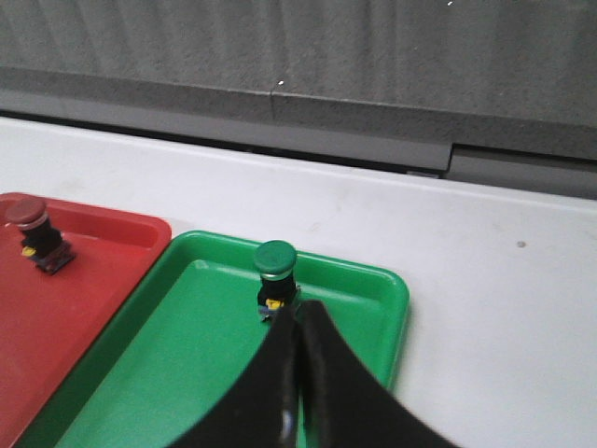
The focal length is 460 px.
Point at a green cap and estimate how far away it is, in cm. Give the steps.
Pixel: (274, 259)
Edges: (254, 259), (295, 259)
Size in the image = 295 - 254 = 41 px
Physical size ≈ 3.4 cm
Distance from the camera = focal length × physical size / size in the image = 460 × 3.4 / 41 = 38.1 cm
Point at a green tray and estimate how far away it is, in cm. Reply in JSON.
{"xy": [187, 331], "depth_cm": 42.6}
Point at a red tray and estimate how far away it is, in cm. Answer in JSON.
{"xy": [52, 315], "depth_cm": 45.4}
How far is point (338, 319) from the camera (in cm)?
42.8
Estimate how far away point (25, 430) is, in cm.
32.7
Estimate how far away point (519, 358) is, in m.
0.386
